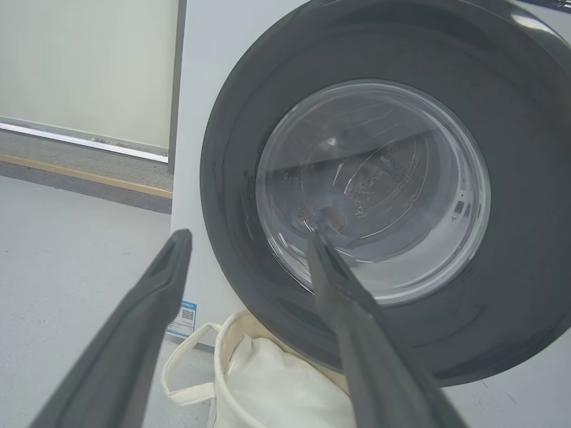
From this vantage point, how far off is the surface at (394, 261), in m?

0.537m

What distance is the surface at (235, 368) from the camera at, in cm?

56.7cm

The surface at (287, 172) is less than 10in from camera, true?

no

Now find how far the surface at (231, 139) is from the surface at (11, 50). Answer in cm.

184.6cm

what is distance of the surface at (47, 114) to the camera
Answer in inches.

59.4in

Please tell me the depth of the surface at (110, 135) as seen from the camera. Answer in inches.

60.6in

